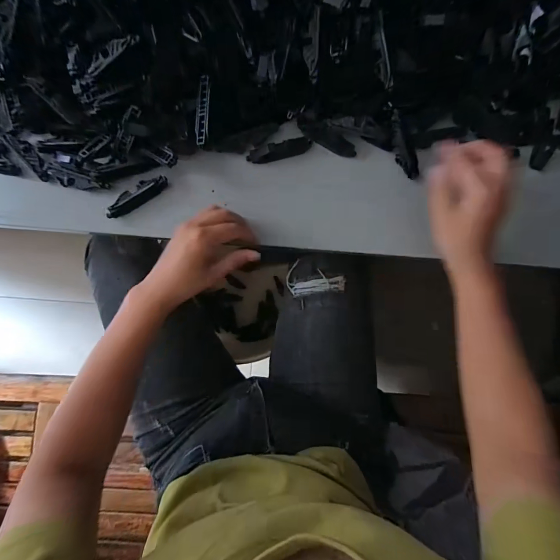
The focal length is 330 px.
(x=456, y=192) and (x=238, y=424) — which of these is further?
(x=238, y=424)

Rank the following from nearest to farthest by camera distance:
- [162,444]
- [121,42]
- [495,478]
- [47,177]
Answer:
[495,478] → [121,42] → [47,177] → [162,444]

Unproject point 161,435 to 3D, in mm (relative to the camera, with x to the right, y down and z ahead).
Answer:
(-166, 216, 471)

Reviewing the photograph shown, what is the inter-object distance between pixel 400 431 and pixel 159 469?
35.8 centimetres

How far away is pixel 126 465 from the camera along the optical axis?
2.068ft

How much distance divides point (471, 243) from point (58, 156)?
19.04 inches

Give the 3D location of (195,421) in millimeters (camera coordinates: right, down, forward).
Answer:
(-118, 196, 470)

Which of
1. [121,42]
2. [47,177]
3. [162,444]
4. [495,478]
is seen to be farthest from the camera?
[162,444]

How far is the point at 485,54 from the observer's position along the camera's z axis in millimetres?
391

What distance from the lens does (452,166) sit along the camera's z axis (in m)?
0.343

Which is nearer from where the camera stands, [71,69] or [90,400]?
[90,400]

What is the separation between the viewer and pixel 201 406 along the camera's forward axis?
47.6cm

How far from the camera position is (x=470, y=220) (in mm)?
336

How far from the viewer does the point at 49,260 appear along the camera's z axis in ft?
3.752

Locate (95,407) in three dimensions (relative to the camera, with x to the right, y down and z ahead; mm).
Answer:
(-174, 120, 316)

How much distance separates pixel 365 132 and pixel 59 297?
4.125ft

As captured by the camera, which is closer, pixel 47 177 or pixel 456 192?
pixel 456 192

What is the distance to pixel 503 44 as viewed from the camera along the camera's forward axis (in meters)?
0.388

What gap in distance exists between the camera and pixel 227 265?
1.177 feet

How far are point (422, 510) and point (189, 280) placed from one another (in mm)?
462

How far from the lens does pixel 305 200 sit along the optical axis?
1.457 ft

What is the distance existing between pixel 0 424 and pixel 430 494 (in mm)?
763

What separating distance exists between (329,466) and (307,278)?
24.1 cm
